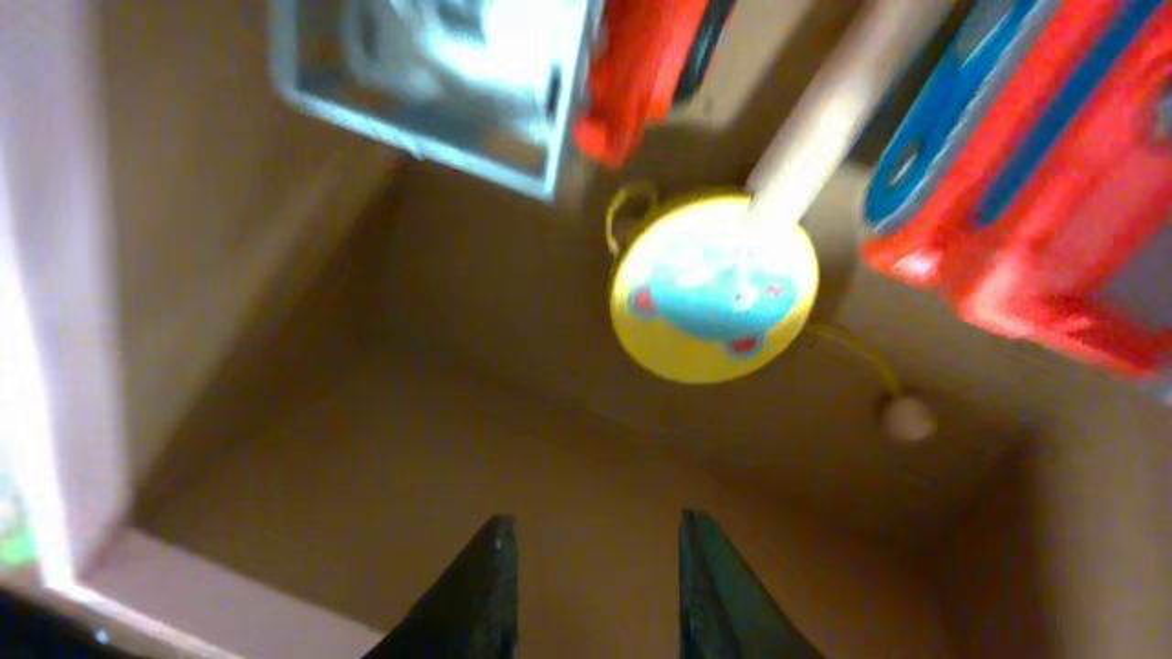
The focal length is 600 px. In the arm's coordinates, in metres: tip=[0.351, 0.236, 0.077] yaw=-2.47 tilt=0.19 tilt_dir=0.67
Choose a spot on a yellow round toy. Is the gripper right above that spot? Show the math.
Yellow round toy: at (715, 286)
Going straight down, the gripper lands at: (628, 367)
Offset right in the picture ≈ 0.019 m
Offset up in the picture ≈ 0.023 m
Picture right, in the arm's axes = (cos(yaw), sin(yaw)) = (cos(-2.47), sin(-2.47)) = (-0.783, -0.622)
Picture up, in the arm's axes = (-sin(yaw), cos(yaw)) = (0.622, -0.783)
Move = offset right × picture right + offset up × picture up = 0.019 × (-0.783, -0.622) + 0.023 × (0.622, -0.783) = (-0.001, -0.030) m
Goal = tip + move = (0.351, 0.236) + (-0.001, -0.030) = (0.350, 0.206) m
Distance to move = √((-0.001)² + (-0.030)²) = 0.030 m
Lined up (within 0.02 m)? 0.030 ≥ 0.02, so no
